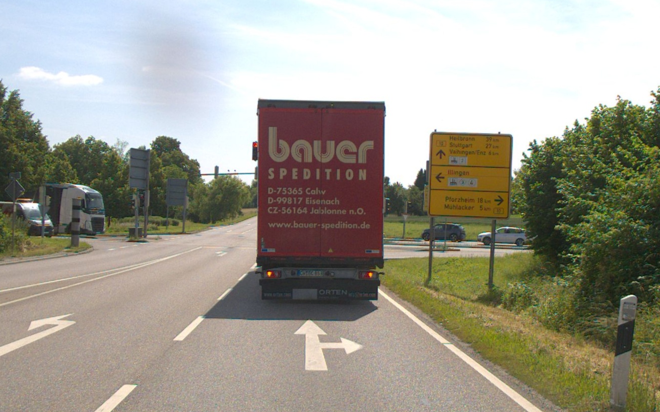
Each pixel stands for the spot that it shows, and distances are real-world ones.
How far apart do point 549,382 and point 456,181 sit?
17255 millimetres

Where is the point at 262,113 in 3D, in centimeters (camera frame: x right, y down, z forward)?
(-132, -172, 1601)

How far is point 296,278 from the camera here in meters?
18.5

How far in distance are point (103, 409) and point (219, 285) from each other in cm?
1390

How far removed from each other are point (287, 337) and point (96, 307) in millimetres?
5090

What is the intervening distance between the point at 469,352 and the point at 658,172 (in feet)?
25.8

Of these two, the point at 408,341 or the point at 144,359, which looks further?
the point at 408,341

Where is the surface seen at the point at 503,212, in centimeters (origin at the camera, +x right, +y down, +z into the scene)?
(532, 20, 2509)

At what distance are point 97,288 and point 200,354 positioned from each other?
32.9 feet

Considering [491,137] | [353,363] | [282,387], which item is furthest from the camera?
[491,137]

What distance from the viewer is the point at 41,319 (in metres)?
12.6

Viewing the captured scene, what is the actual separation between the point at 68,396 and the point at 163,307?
781 centimetres

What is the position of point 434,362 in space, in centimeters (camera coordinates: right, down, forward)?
(120, 171, 928)

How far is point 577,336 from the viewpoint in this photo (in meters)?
14.1

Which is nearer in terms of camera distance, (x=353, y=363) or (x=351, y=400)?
(x=351, y=400)

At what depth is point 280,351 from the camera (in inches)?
392

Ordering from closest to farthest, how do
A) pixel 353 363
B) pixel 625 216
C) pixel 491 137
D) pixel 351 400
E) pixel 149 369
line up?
1. pixel 351 400
2. pixel 149 369
3. pixel 353 363
4. pixel 625 216
5. pixel 491 137

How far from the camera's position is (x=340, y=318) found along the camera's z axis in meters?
13.9

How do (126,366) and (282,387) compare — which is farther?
(126,366)

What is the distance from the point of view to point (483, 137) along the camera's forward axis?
82.7 feet

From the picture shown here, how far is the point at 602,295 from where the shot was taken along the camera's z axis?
1493 cm

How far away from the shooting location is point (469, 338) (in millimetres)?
11604

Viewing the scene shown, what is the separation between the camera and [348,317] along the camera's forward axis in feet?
46.0
